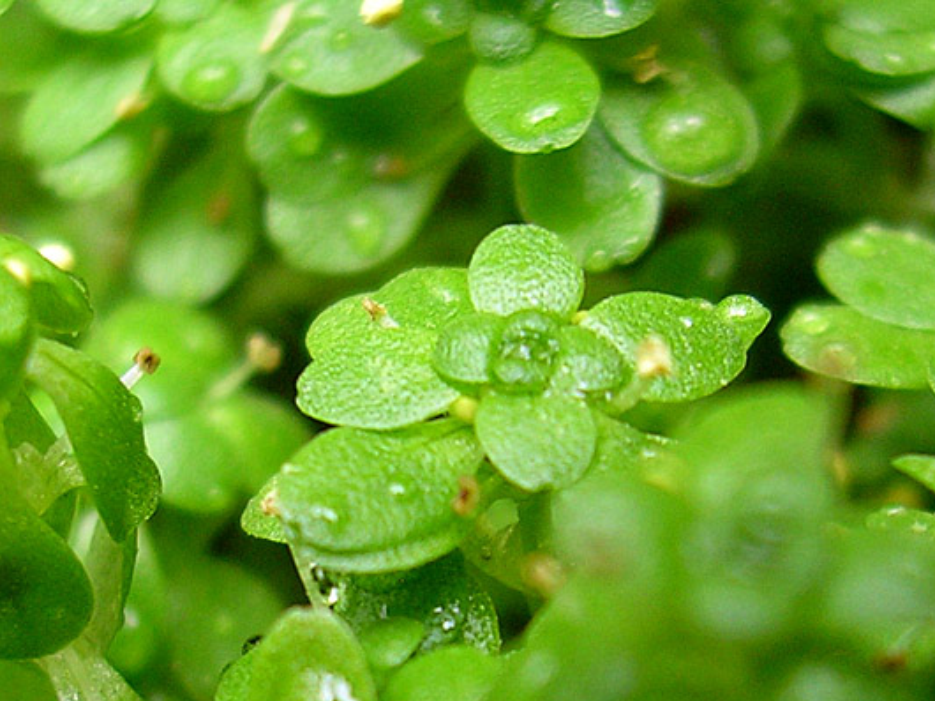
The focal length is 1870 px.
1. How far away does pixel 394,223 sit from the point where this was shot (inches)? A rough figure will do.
2 inches
